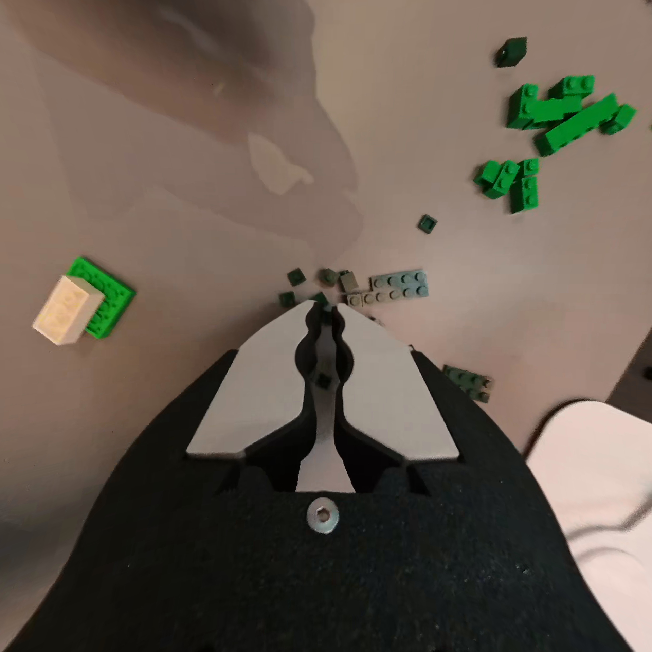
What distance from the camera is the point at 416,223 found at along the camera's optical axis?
0.515 feet

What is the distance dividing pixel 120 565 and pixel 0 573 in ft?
0.814

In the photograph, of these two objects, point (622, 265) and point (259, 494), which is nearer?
point (259, 494)

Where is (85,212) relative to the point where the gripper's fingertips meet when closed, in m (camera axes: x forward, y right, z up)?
(0.006, -0.132, 0.052)

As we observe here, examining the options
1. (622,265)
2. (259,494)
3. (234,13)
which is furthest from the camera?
(622,265)

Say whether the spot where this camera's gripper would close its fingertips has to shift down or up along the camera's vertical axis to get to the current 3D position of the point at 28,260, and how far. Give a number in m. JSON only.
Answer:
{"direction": "up", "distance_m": 0.026}

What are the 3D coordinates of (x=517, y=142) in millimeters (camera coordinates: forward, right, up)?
(153, 107, 103)

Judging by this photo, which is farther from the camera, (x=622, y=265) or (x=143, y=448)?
(x=622, y=265)

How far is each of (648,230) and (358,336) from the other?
0.198m

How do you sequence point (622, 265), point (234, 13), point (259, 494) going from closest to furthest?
point (259, 494), point (234, 13), point (622, 265)

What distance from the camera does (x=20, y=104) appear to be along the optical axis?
141 millimetres

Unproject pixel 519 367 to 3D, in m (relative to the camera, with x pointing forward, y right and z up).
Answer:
(0.170, 0.121, -0.026)

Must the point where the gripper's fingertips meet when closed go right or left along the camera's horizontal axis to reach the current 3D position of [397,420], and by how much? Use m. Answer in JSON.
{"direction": "right", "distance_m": 0.018}

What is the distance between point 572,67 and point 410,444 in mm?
220

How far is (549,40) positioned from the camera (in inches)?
5.77

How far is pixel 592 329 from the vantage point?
6.64 inches

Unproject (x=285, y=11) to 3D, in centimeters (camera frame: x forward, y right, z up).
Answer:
(14.0, -2.1, 16.1)

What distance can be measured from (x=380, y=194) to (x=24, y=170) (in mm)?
190

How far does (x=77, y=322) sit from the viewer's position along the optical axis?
0.142 metres

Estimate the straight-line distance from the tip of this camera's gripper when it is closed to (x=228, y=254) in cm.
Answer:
6.5

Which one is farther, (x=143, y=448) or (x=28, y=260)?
(x=28, y=260)

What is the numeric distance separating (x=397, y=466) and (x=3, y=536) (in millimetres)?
263

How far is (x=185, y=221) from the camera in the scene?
152 millimetres

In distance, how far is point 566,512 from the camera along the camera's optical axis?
17.9 centimetres

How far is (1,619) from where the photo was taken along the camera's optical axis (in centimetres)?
17.8

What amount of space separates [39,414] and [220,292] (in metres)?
0.131

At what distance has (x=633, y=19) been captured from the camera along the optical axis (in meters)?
0.147
